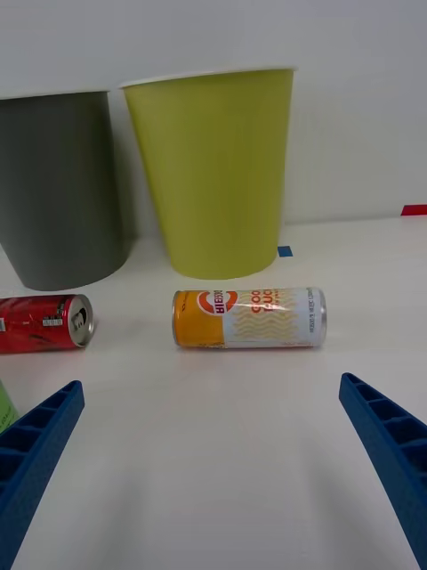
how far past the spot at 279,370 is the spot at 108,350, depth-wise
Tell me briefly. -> Around 4.6 centimetres deeper.
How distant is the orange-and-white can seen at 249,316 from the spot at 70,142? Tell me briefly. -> Straight line: 27.6 centimetres.
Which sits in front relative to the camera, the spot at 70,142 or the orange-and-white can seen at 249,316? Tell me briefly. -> The orange-and-white can seen at 249,316, I think.
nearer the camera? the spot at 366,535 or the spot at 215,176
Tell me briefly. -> I'd say the spot at 366,535.
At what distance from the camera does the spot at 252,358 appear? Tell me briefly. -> Looks like 31.4 centimetres.
